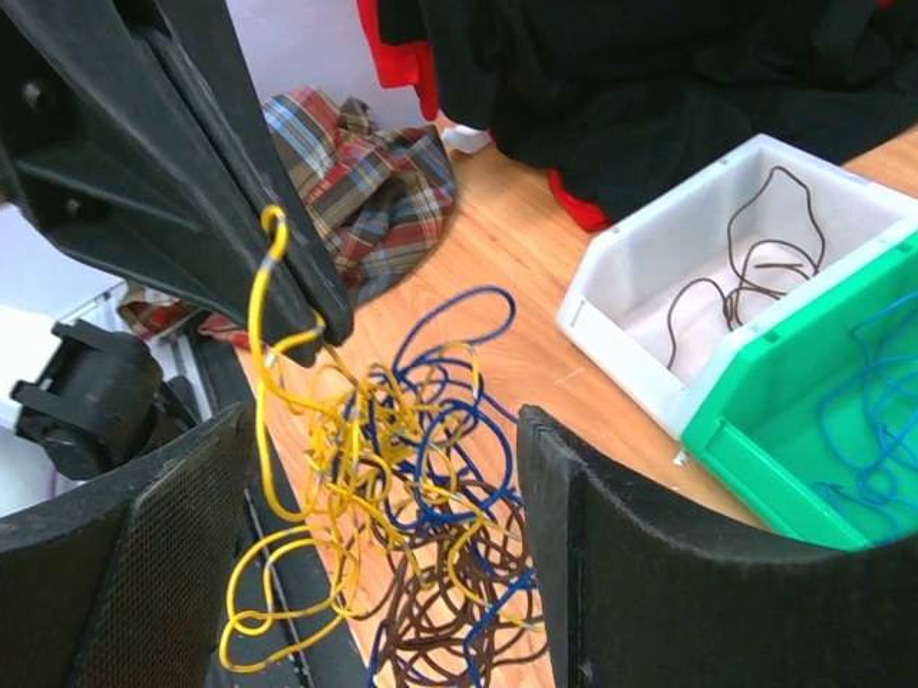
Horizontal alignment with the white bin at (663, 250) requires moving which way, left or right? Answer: right
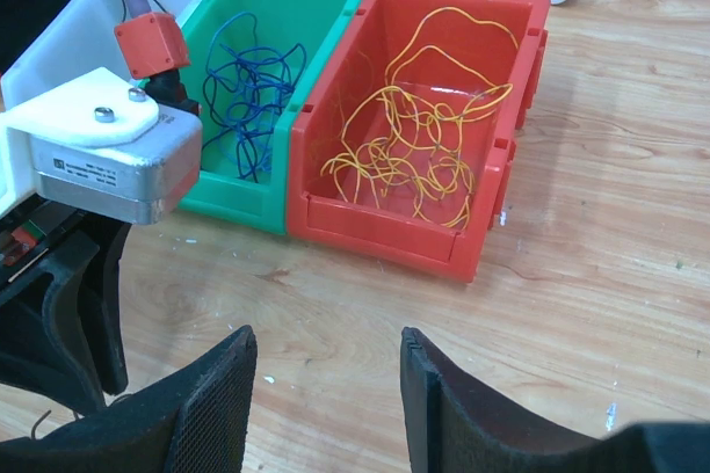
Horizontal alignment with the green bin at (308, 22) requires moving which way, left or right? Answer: left
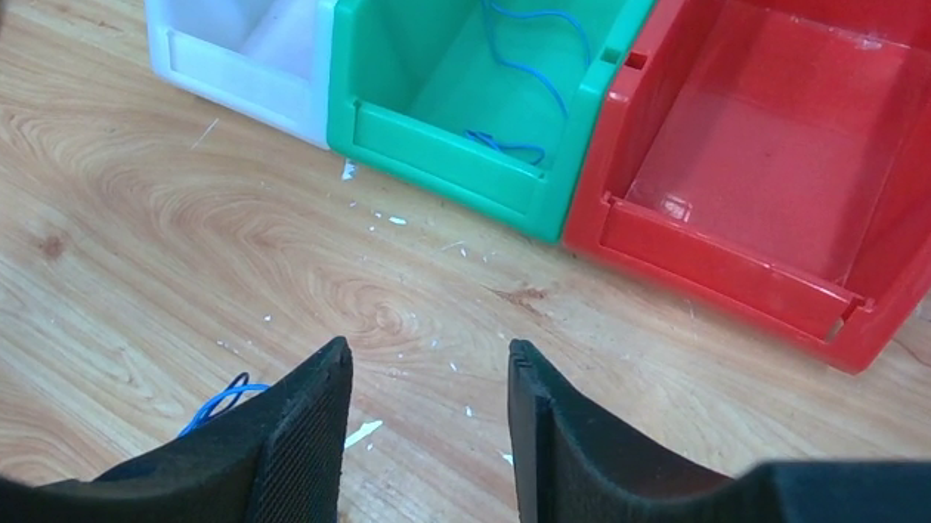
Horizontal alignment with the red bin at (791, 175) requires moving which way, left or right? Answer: right
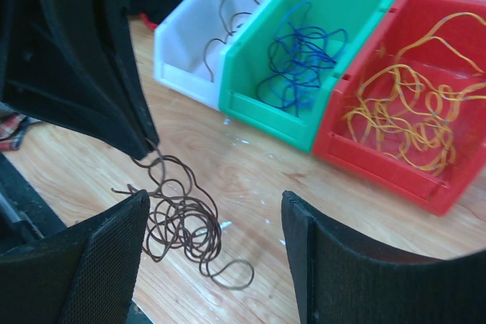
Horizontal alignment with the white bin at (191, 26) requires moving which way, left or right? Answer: left
